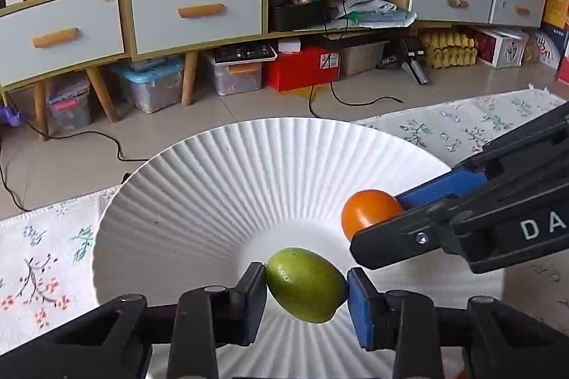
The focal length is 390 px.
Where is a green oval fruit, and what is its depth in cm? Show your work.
Position in the image: (304, 283)
Endpoints: (271, 256), (336, 309)
Span in pixels = √((336 - 271)² + (309 - 256)²) = 84 px
Actual span ≈ 3.2 cm
Distance from the camera = focal length · actual span / span in pixels = 390 · 3.2 / 84 = 14.9 cm
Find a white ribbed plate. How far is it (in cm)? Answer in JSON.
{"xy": [232, 194], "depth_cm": 23.8}
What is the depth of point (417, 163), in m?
0.239
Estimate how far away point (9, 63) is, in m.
0.714
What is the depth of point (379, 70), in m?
1.349
